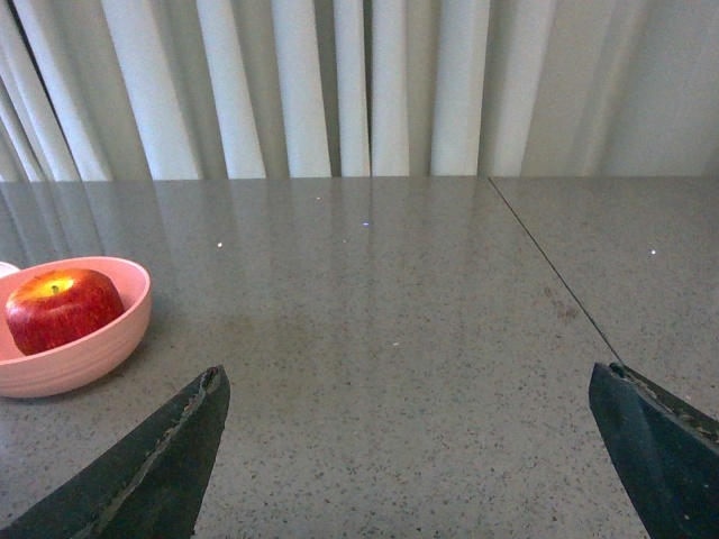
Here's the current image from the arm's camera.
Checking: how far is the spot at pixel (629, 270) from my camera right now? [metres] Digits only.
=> 0.467
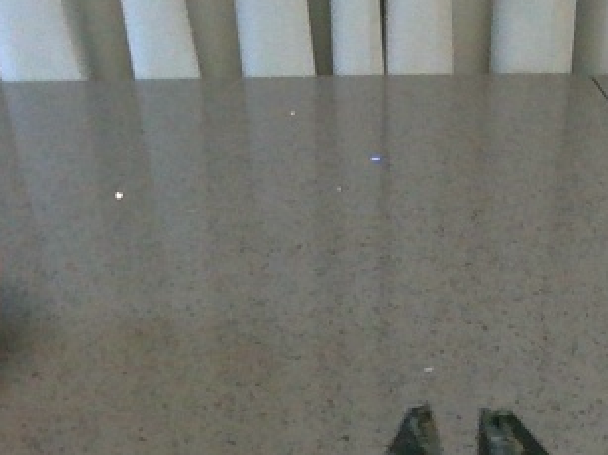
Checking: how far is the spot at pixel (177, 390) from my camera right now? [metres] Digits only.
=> 0.359
